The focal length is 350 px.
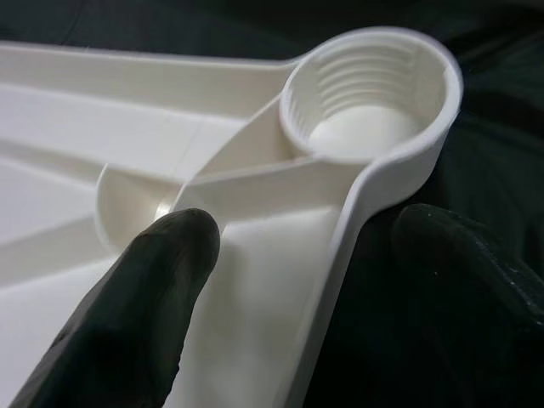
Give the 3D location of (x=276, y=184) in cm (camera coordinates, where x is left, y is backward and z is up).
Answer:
(0.0, -11.9, 0.6)

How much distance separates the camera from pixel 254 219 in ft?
0.426

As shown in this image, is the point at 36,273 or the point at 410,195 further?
the point at 36,273

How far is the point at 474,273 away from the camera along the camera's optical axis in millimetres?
66

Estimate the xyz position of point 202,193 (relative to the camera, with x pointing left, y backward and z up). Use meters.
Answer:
(0.027, -0.124, 0.003)

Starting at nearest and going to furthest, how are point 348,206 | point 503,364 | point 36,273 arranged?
point 503,364, point 348,206, point 36,273

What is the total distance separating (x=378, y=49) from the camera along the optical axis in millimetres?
121

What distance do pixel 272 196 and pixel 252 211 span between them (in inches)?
0.43

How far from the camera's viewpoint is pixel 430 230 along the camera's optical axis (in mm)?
82

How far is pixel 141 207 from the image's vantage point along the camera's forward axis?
0.141 metres

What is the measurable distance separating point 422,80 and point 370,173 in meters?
0.049

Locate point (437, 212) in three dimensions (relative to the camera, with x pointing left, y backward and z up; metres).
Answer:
(-0.040, -0.086, -0.003)

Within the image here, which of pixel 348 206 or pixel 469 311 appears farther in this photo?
pixel 348 206

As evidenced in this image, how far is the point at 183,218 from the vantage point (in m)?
0.086

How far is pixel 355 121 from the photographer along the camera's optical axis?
5.42 inches

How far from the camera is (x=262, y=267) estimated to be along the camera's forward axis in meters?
0.125

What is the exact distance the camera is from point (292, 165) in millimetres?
113

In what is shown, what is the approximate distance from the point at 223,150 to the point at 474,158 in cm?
9.3

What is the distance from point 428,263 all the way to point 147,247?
0.210 ft

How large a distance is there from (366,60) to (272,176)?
5.6 cm

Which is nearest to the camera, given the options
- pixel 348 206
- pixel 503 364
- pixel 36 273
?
pixel 503 364

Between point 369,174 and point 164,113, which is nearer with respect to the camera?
point 369,174

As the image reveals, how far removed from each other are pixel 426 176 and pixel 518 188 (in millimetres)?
34
